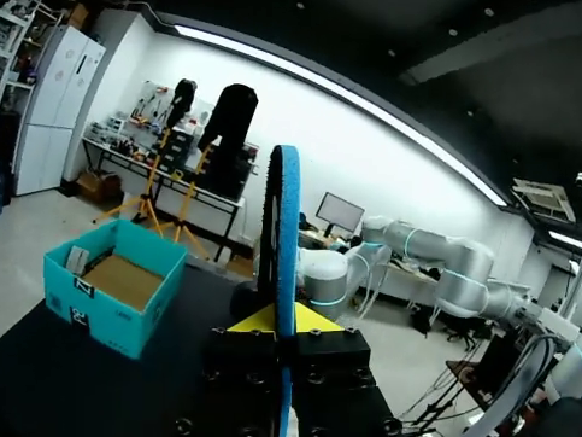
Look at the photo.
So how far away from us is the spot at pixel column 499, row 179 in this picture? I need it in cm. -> 321.8 centimeters
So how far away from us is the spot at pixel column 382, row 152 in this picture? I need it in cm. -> 338.3 centimeters
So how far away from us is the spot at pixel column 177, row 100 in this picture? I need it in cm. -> 225.5 centimeters
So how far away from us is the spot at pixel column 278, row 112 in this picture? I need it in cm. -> 313.4 centimeters
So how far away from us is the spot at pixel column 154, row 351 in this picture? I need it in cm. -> 50.3 centimeters
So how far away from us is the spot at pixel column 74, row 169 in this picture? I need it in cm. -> 242.2 centimeters
